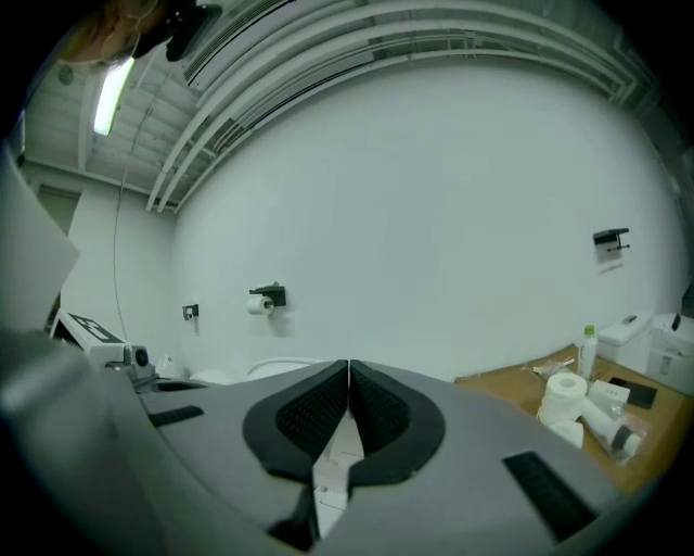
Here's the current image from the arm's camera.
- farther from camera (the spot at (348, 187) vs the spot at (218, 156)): the spot at (218, 156)
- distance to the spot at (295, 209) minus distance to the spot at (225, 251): -22 centimetres
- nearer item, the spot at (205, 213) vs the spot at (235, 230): the spot at (235, 230)
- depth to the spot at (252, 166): 100 centimetres
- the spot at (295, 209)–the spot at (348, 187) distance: 30 centimetres
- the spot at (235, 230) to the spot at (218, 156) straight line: 101 centimetres
